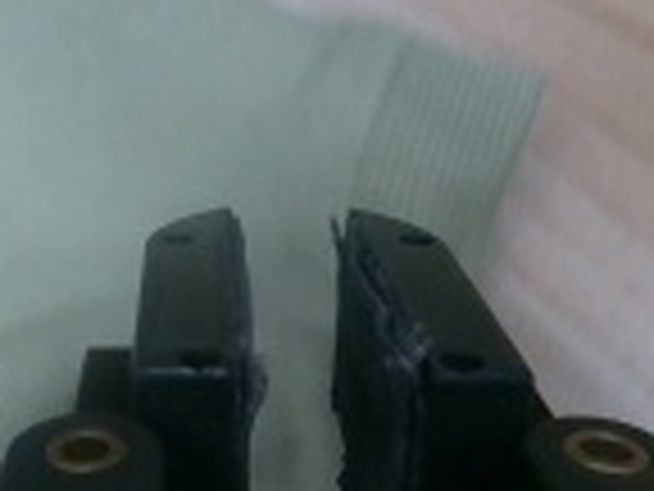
is the ribbed cuff seen at x=447, y=106 further away than 20cm from cam
Answer yes or no.
No.
Can you measure the ribbed cuff seen at x=447, y=106 to the surface at x=520, y=261? Answer in a sentence.
My estimate is 2.4cm.
Estimate the true distance between the surface at x=569, y=238 and the surface at x=279, y=215. Answer in a sentence.
It's about 4.3cm.
closest to cam between the surface at x=447, y=293 and the surface at x=351, y=134? Tell me briefly.
Closer: the surface at x=447, y=293
Find the depth of the surface at x=610, y=370. Answer in a sentence.
The depth is 13.3cm.
What distance separates the surface at x=520, y=261 from the camera? Tell me briefly.
Close to 13.4cm.
depth of the surface at x=315, y=261
Answer in a sentence.
The camera is 11.5cm from the surface at x=315, y=261.
How far do you reckon the surface at x=610, y=370 is from the surface at x=315, y=261? Answer in a sentence.
They're about 4.4cm apart.
